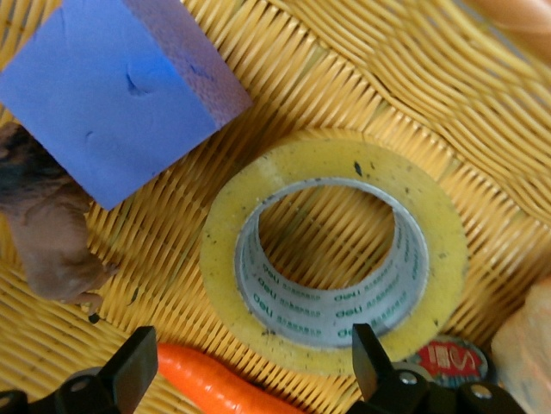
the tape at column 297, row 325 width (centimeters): 11.0
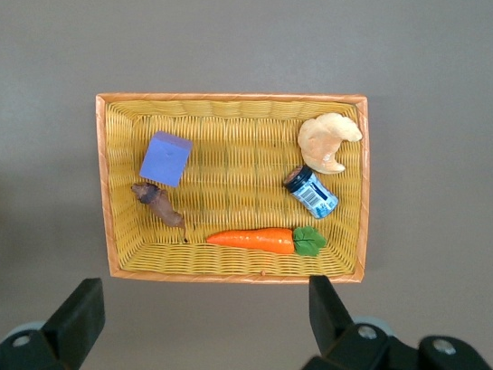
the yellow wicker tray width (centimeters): 39.6
